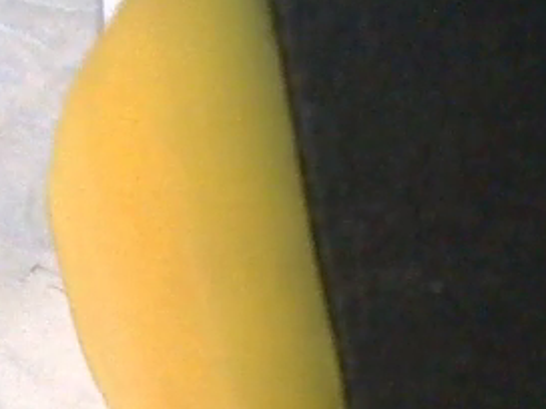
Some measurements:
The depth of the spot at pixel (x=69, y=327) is 15.6 centimetres.
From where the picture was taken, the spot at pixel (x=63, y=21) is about 15.9 centimetres away.
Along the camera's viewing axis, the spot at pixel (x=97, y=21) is 16.0 centimetres out.
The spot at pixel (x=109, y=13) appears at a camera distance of 15.7 centimetres.
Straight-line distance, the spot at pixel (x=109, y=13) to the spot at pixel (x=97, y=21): 0.4 centimetres.
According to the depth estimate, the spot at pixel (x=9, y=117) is 15.5 centimetres from the camera.
